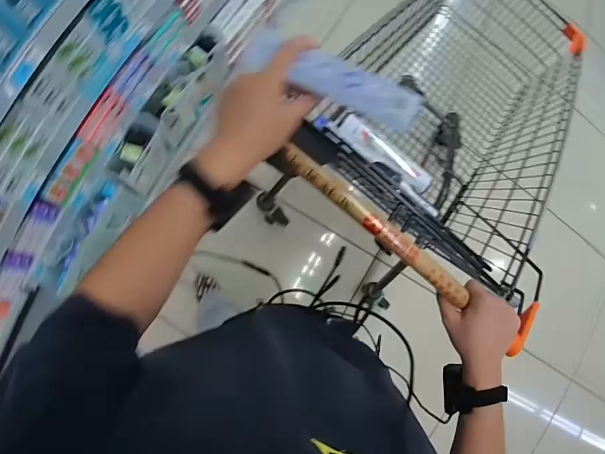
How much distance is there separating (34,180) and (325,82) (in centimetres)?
75.7

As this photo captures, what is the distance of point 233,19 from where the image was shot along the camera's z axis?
1.233 m

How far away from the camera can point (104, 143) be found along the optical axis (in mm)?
1047

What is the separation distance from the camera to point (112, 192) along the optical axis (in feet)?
3.646

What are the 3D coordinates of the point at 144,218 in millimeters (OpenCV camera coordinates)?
(-150, -8, 373)

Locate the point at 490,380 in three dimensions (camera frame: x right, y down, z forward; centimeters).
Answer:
(24.1, 19.3, 45.9)

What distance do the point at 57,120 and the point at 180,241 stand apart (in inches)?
25.33

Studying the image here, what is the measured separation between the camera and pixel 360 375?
1.678ft

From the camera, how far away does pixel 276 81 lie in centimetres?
39.3

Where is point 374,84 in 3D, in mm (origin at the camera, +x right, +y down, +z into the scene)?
(76, -147, 408)

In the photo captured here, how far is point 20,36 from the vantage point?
0.542 meters

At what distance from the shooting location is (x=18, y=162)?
0.736 meters

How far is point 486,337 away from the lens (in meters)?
0.474

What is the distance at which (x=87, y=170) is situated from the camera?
1037 mm
